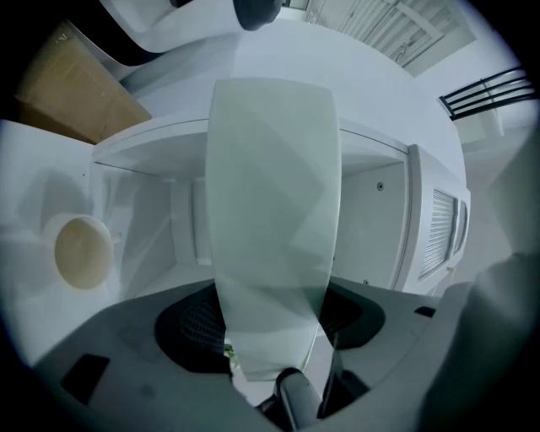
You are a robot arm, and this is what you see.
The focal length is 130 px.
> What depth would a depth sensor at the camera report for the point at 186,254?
Depth: 31.9 cm.
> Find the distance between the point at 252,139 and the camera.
The camera is 4.9 cm from the point at 252,139.
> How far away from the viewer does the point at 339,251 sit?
Close to 29.3 cm.
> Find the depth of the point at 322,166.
Approximately 5.1 cm.
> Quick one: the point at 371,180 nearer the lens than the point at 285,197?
No.
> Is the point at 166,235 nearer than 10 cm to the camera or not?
No.
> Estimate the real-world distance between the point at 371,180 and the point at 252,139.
Close to 24.3 cm.
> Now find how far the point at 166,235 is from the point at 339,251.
About 45.6 cm.
